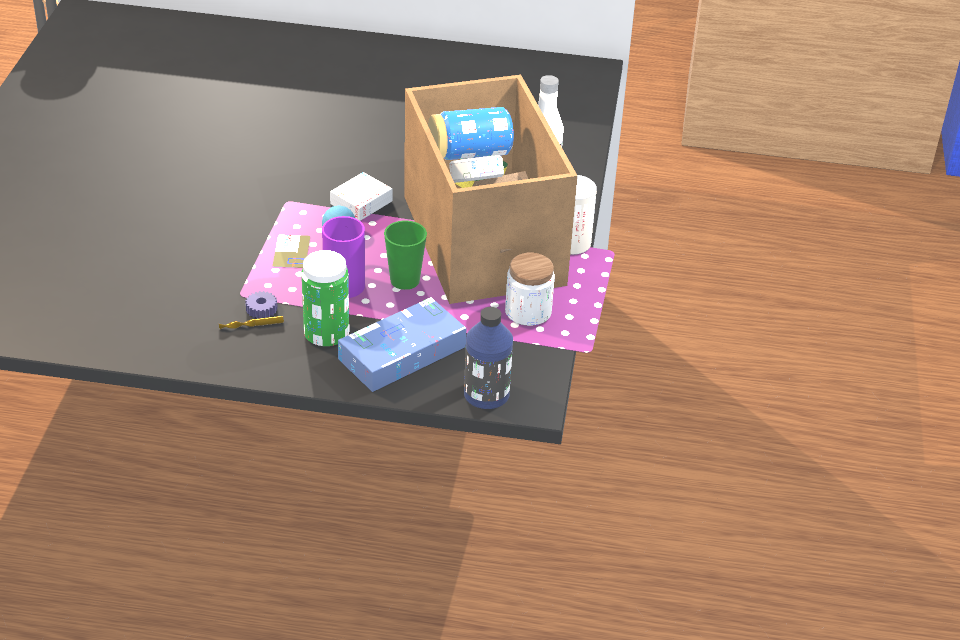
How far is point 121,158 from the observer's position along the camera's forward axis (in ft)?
9.559

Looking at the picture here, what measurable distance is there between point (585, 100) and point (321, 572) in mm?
1011

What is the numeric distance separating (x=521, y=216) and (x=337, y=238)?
30.4 cm

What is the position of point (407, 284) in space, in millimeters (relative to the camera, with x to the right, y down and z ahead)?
(-117, -57, 2654)

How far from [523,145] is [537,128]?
9.9cm

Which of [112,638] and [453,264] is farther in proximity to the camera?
[112,638]

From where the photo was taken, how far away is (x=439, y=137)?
266.5 centimetres

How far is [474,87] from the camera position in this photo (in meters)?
2.741

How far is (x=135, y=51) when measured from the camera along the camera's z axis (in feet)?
10.459

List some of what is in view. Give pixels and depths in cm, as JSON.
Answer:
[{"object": "box", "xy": [362, 195], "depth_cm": 280.7}, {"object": "gear", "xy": [261, 304], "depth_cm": 259.5}]

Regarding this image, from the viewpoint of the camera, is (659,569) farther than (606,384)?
No

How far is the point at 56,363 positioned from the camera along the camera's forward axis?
2.498m

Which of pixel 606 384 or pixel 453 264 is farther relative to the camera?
pixel 606 384

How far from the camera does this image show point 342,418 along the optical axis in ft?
10.876

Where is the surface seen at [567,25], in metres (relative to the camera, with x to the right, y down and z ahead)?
(0.170, -0.574, 3.201)

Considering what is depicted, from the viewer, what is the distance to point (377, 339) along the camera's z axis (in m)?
2.505

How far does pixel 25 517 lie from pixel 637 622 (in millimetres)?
1155

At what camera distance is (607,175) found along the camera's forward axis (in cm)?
341.2
